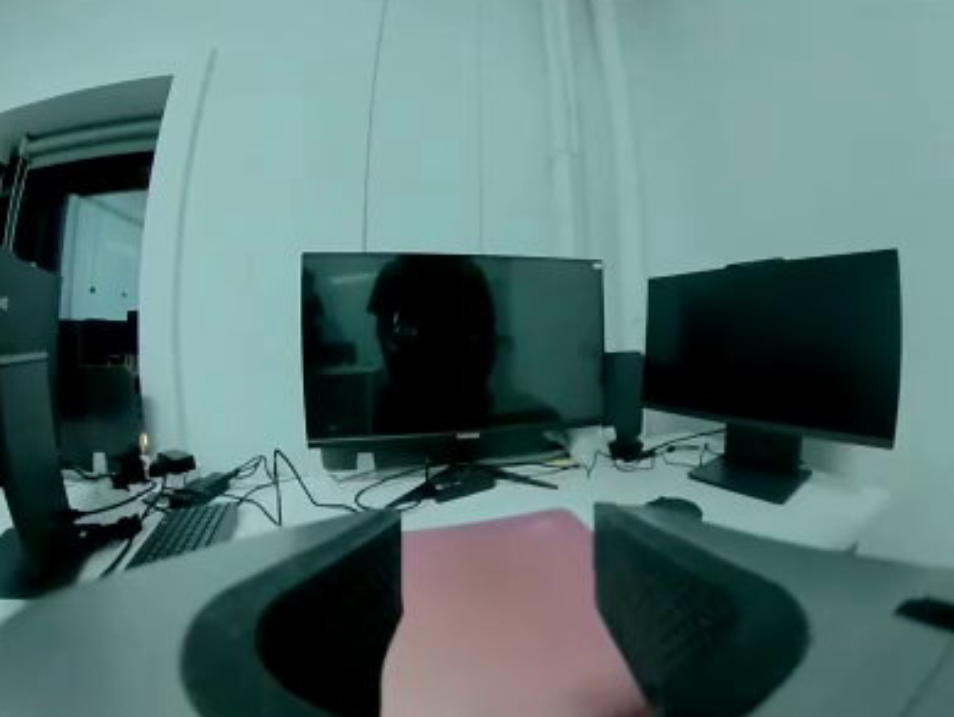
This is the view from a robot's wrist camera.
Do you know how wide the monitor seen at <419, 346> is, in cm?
37.0 cm
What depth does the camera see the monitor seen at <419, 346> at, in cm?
69.5 cm
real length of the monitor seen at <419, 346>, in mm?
615 mm
